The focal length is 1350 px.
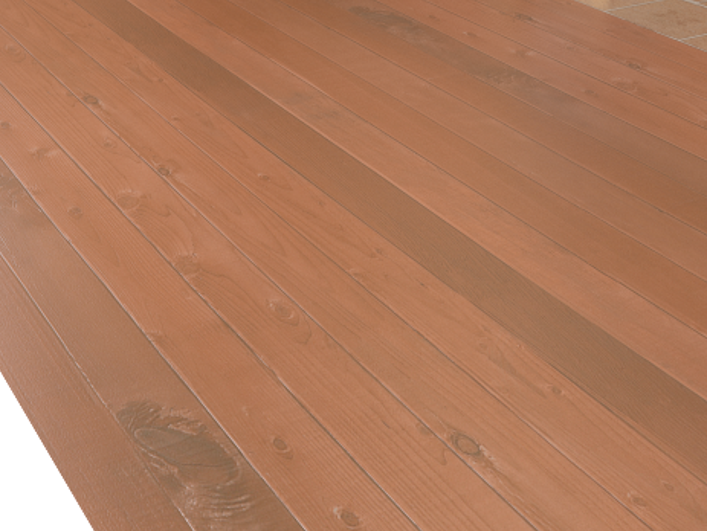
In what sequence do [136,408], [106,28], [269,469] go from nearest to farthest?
[269,469]
[136,408]
[106,28]

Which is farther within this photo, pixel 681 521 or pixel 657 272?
pixel 657 272

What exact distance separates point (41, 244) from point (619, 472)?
1.93 meters

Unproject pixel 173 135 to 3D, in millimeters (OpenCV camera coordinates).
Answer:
(-620, -455, 4783)

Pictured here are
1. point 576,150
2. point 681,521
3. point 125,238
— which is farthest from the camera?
point 576,150

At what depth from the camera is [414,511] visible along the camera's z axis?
2.81 meters

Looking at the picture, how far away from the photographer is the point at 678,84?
198 inches

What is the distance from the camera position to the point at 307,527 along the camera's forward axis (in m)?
2.79

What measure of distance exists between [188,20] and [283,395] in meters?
3.16

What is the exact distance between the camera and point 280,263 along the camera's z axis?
385cm

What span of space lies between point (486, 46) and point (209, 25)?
1.25 meters

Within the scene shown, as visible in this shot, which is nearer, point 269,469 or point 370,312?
point 269,469

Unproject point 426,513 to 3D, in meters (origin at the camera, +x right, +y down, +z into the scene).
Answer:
(0.15, 0.50, 2.81)

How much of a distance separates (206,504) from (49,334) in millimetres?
879

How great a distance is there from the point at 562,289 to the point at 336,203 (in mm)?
877

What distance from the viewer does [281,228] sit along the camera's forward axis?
406cm

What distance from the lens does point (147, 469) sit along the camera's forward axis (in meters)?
3.01

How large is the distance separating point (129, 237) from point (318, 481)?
1.38 m

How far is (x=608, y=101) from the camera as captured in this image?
4.90 metres

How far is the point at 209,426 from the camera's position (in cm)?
314

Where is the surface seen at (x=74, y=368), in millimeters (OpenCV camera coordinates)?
(-667, 244, 3407)

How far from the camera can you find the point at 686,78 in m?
5.08

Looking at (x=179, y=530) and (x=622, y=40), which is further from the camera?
(x=622, y=40)
